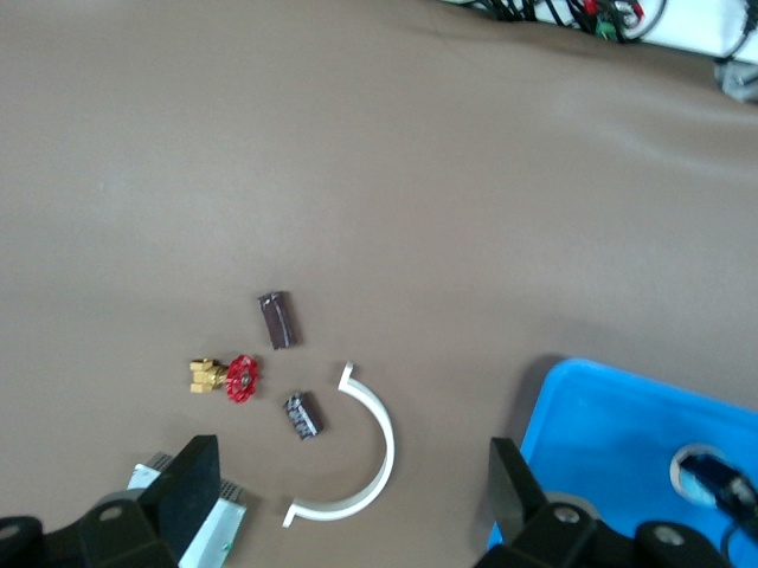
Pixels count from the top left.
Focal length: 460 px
[request] What's the remaining forward stroke to the red valve located at (243, 369)? Reply in plain English.
[reply] For the fingertips to be even with the red valve located at (243, 369), the arm must advance 32.9 cm.
[request] quick check: the red valve located at (243, 369) left or right of the tool tip
Reply in plain English.
[reply] The lateral correction needed for the red valve located at (243, 369) is to the left.
